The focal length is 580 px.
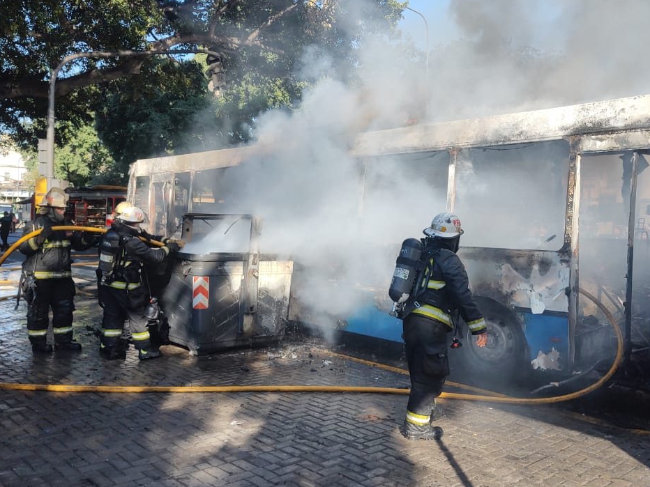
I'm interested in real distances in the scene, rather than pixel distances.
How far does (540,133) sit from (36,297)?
19.6 feet

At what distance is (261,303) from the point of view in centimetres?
752

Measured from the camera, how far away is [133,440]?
4.38 meters

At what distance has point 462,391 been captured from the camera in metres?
5.99

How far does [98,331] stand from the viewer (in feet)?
25.6

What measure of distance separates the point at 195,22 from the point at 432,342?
44.3 ft

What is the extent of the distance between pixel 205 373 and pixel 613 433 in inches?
159

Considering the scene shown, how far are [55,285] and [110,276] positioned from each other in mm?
879

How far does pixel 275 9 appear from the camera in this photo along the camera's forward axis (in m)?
15.3

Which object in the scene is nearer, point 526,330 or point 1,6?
point 526,330

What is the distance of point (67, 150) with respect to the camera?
3841cm

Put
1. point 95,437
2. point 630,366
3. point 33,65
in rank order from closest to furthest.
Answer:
point 95,437
point 630,366
point 33,65

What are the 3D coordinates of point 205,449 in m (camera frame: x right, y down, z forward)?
(-0.85, 1.47, 4.21)

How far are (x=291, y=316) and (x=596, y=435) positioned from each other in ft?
14.5

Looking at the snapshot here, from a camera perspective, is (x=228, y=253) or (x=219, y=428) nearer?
(x=219, y=428)

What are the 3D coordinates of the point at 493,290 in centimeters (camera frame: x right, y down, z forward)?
(178, 50, 605)

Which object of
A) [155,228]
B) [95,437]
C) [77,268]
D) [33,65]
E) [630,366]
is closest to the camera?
[95,437]

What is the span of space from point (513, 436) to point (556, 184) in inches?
118

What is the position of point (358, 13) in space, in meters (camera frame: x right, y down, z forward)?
(0.81, -5.60, 14.12)

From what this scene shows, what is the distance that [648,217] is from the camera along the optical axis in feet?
18.8

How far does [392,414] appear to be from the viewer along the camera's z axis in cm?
508

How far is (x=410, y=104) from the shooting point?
8378 millimetres

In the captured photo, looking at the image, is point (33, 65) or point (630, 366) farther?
point (33, 65)
